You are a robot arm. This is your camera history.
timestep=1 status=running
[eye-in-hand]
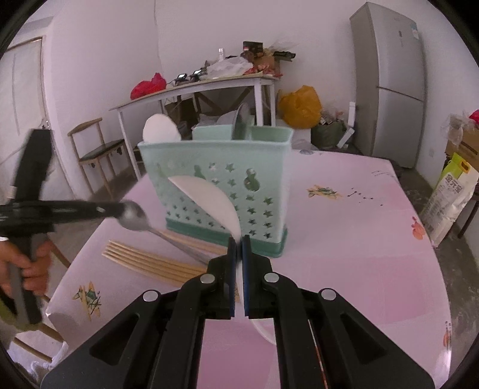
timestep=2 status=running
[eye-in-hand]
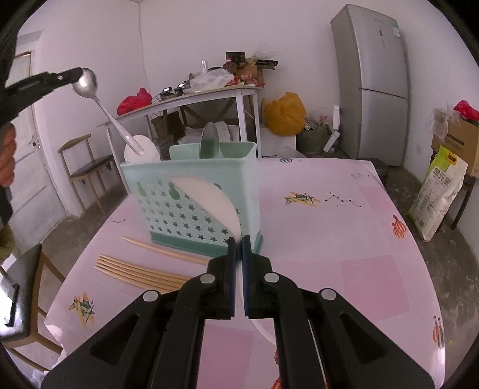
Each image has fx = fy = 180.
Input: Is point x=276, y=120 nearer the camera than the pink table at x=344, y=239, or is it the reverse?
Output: The pink table at x=344, y=239
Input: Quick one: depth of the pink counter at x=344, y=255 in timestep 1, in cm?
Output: 21.7 cm
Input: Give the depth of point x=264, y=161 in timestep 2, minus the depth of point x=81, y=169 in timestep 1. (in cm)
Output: -73.7 cm
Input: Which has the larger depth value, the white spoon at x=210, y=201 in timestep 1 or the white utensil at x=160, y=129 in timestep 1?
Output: The white utensil
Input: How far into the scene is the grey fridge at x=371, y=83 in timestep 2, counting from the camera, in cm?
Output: 105.3 cm
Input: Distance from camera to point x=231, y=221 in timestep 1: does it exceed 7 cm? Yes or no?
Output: Yes
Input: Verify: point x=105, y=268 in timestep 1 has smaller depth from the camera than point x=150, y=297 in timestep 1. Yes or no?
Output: No
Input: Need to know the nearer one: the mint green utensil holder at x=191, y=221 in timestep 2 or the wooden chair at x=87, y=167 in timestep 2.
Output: The mint green utensil holder
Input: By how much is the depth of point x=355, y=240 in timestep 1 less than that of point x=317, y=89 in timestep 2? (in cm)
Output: 143.5 cm
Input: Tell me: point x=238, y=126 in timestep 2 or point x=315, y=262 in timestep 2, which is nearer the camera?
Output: Point x=315, y=262 in timestep 2
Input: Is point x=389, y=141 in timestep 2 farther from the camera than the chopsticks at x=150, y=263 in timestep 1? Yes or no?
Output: Yes
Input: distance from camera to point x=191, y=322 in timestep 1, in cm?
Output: 5.2 cm
